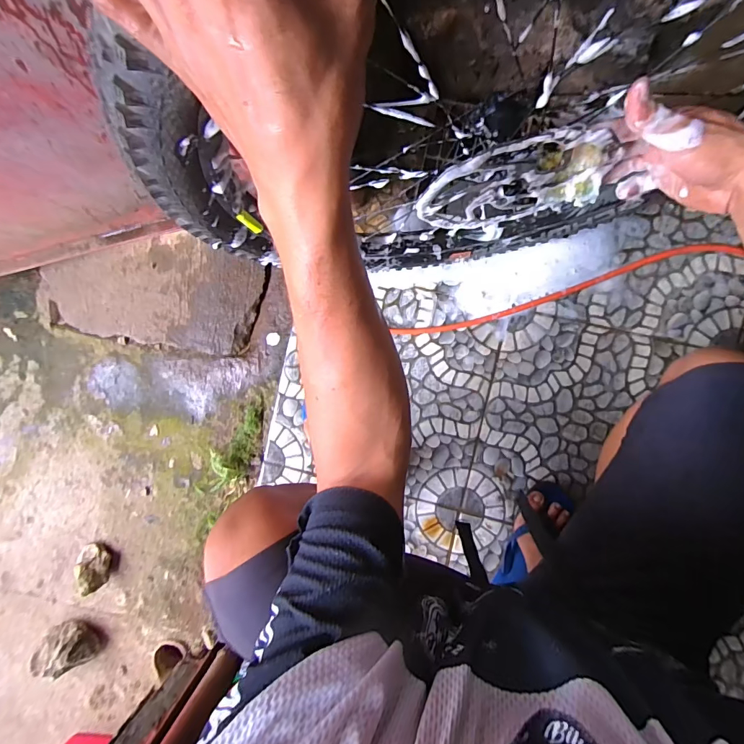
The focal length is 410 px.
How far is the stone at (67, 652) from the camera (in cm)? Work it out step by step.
Opposite edges: (29, 671), (102, 632)
True size ~ 17.5 cm
Apparent size = sqrt((102 - 29)**2 + (671 - 632)**2) = 83 px
Depth = focal length * true size / apparent size = 410 * 17.5 / 83 = 86.4 cm
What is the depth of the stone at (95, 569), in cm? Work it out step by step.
Opposite edges: (93, 542), (93, 593)
True size ~ 10.7 cm
Apparent size = 593 - 542 = 51 px
Depth = focal length * true size / apparent size = 410 * 10.7 / 51 = 86.0 cm
